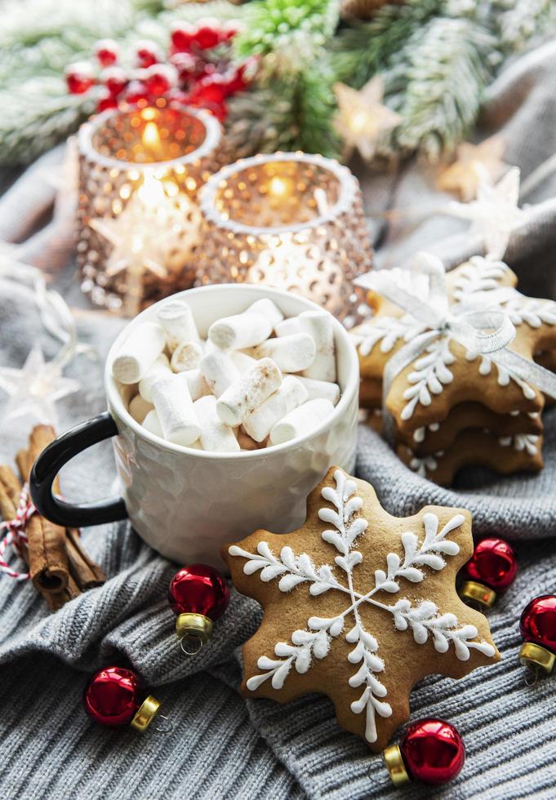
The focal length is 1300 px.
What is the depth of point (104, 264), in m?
0.592
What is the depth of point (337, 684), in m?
0.421
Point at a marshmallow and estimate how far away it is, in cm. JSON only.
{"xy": [175, 409], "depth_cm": 43.7}
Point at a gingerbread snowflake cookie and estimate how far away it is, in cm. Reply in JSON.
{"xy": [359, 605], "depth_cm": 42.7}
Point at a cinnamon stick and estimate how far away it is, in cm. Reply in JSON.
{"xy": [45, 530], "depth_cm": 48.2}
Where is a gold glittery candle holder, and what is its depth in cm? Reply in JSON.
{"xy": [143, 202], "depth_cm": 56.5}
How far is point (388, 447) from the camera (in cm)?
50.5
